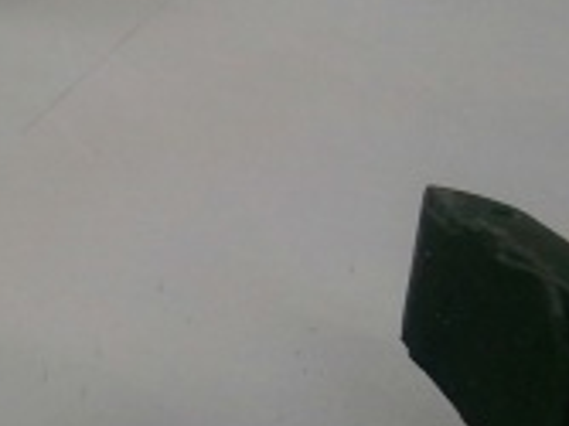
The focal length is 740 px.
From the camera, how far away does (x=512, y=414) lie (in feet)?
0.295

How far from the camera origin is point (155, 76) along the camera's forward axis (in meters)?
0.253

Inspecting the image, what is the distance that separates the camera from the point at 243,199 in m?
0.206

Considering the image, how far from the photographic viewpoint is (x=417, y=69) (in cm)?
25.1

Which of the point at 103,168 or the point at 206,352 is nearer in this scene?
the point at 206,352

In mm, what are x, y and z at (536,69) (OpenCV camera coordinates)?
(75, -44, 249)

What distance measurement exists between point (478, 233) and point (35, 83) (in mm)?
198

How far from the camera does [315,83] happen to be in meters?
0.247

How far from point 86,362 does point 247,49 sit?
139 millimetres

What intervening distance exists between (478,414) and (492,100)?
157 millimetres

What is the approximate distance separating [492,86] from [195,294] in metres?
0.119

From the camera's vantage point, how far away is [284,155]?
0.722 feet

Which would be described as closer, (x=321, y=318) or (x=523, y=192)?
(x=321, y=318)

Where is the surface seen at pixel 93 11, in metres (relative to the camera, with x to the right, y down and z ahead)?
(-0.077, -0.082, 0.291)

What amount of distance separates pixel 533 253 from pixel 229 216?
11.8 cm

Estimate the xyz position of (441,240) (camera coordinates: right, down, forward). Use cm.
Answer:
(1.9, 0.4, 10.1)

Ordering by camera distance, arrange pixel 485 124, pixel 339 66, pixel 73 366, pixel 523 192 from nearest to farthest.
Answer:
pixel 73 366, pixel 523 192, pixel 485 124, pixel 339 66

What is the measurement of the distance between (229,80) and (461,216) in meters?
0.161

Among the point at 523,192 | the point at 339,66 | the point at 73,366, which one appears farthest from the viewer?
the point at 339,66

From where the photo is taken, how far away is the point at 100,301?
0.178m

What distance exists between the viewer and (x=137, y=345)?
0.551 feet

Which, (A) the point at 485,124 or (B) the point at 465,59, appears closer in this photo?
(A) the point at 485,124

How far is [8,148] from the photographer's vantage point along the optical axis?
224 mm
